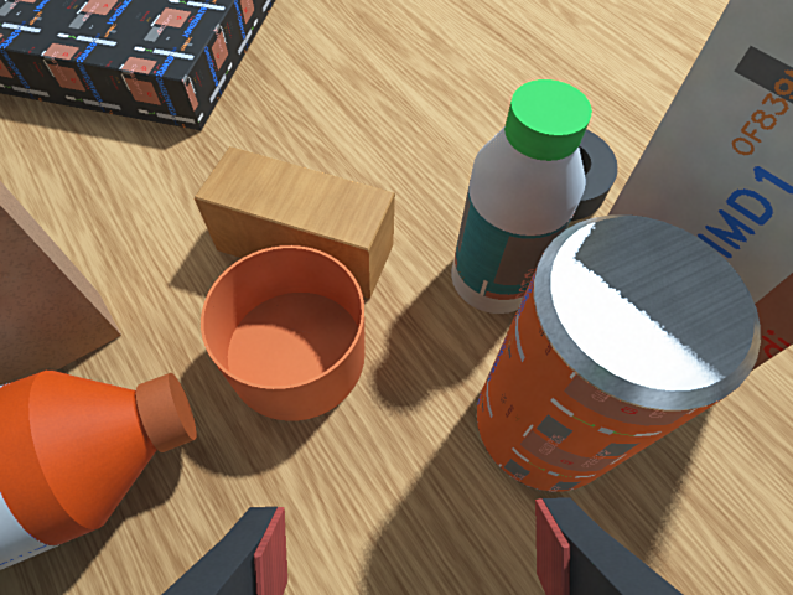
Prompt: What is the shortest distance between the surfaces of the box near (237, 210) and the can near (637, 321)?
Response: Around 7.6 cm

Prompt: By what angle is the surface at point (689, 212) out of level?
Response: Around 90 degrees

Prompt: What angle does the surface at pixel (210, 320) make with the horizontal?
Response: Around 89 degrees

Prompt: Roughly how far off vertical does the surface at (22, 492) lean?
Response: Around 51 degrees

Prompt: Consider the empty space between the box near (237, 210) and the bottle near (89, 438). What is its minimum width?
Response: Around 8.2 cm

